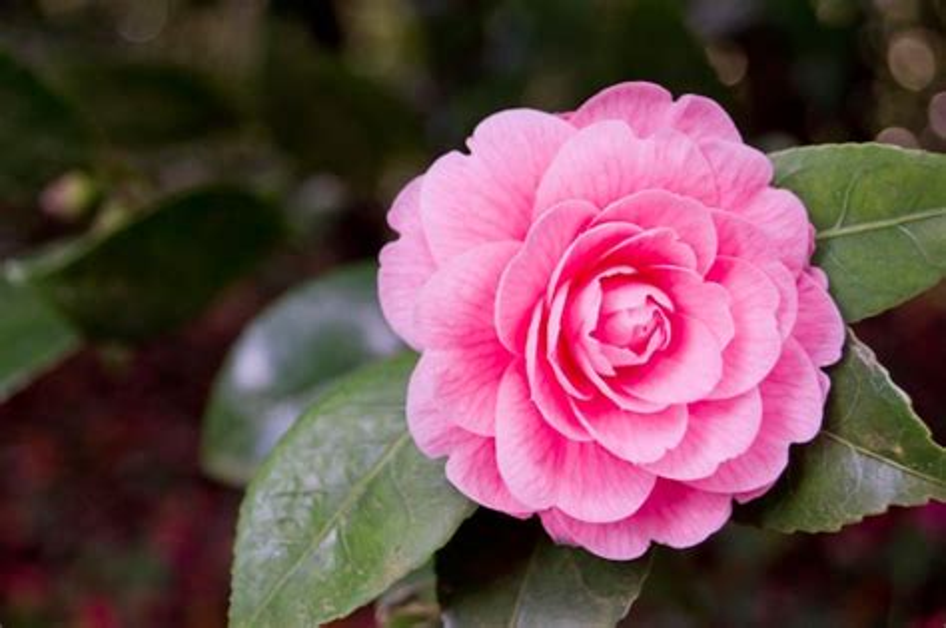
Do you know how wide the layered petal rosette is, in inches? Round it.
Roughly 3 inches.
